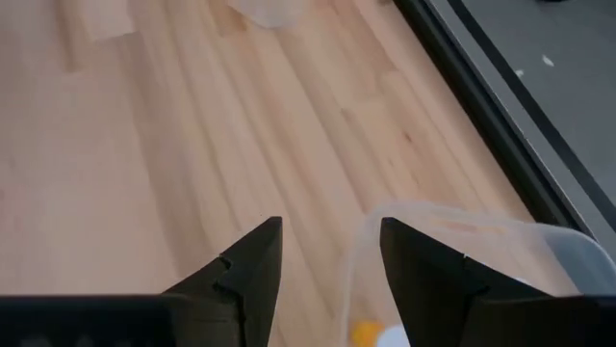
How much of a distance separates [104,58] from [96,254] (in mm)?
171

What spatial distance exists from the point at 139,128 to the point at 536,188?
1.065ft

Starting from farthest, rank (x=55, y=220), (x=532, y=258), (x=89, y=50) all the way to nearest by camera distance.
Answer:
(x=89, y=50) > (x=532, y=258) > (x=55, y=220)

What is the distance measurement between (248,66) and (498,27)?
5.053 ft

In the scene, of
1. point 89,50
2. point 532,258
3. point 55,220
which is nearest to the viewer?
point 55,220

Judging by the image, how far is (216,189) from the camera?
242 mm

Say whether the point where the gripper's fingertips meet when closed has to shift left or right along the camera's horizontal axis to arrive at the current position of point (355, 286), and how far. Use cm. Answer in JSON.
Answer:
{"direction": "right", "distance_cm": 2.5}

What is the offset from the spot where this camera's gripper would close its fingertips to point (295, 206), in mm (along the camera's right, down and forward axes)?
(-19, 6, 134)

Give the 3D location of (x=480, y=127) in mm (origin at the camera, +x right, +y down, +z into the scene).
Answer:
(155, -42, 278)

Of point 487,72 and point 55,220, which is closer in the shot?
point 55,220

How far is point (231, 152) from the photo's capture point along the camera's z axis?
0.25 meters

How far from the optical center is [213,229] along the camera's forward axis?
0.23 m

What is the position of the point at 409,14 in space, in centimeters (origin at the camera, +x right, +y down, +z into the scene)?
(10.3, -16.0, 31.2)

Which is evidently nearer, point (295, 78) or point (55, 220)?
point (55, 220)

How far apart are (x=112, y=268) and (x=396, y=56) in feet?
0.98

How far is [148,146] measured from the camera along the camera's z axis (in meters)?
0.25

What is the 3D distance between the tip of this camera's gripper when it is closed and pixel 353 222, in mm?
137

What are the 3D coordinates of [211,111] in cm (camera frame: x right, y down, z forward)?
(-8.1, -5.3, 26.4)

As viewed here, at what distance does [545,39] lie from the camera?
4.518 feet

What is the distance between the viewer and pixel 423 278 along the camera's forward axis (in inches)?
3.02

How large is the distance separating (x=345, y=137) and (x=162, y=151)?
15.0 cm

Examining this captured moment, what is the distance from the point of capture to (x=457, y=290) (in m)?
0.06

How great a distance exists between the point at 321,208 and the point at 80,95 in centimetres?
22.2

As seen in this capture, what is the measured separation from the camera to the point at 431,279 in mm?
73

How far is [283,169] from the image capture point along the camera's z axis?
0.25 m

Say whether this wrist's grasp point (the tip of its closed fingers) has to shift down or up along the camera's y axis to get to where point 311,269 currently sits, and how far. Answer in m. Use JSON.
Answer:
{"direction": "down", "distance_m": 0.050}

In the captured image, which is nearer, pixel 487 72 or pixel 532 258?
pixel 532 258
